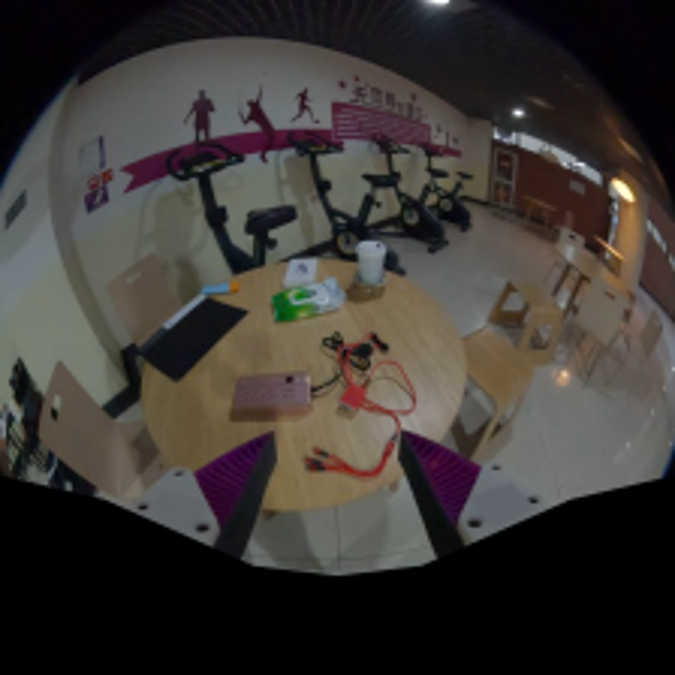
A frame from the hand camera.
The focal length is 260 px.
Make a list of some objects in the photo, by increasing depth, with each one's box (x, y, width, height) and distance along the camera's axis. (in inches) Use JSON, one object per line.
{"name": "red charging cable", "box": [304, 334, 112, 145], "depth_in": 16.7}
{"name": "black cable", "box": [310, 331, 64, 64], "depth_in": 23.8}
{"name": "black folder", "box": [142, 298, 105, 82], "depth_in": 25.3}
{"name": "green wet wipes pack", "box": [271, 277, 76, 45], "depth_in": 29.2}
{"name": "white cup", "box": [356, 241, 30, 42], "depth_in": 29.7}
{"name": "white small box", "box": [283, 259, 33, 30], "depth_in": 35.7}
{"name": "wooden chair", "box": [452, 325, 81, 130], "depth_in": 40.2}
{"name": "wooden chair", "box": [108, 253, 73, 94], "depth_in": 46.6}
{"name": "black exercise bike", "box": [166, 142, 132, 132], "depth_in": 50.2}
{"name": "wooden chair", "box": [488, 280, 76, 85], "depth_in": 51.8}
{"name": "black exercise bike", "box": [286, 133, 121, 141], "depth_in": 87.2}
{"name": "black exercise bike", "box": [374, 133, 75, 120], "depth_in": 124.9}
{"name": "black exercise bike", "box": [419, 145, 54, 87], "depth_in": 152.2}

